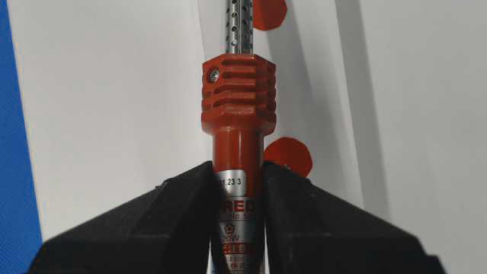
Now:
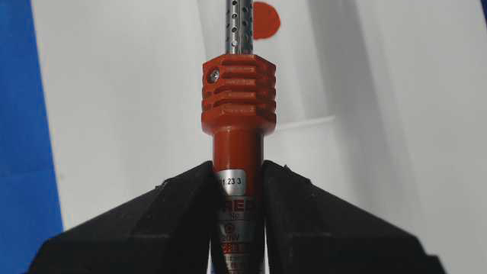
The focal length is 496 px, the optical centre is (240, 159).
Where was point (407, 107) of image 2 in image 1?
[459, 248]
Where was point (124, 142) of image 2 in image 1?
hidden
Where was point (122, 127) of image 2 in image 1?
hidden
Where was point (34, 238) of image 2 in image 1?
out of view
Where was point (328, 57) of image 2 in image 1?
[369, 184]
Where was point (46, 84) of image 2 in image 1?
[42, 199]
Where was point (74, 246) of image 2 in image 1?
on the gripper
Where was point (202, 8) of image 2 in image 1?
hidden
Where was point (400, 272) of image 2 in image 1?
on the gripper
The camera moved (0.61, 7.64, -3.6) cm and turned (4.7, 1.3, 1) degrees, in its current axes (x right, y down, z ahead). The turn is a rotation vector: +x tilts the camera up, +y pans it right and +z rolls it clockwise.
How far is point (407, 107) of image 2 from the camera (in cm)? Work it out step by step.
Same point in image 1: (459, 248)
Lens distortion: small
Without the rotation = (459, 248) rotated by (-4.7, -1.3, -1) degrees = (451, 286)
Disparity in y = 286 - 107 = 179 px
Pixels from centre = 286 - 159 = 127 px
Depth = (focal length * move down - pixels from centre * move ahead) / disparity = (496 * 7.64 - 127 * (-3.6)) / 179 = (3789.44 - (-457.2)) / 179 = 4246.64 / 179 = 23.7 cm
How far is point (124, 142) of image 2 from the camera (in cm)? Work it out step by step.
Same point in image 1: hidden, so can't triangulate
Depth by eye ≈ 24.7 cm
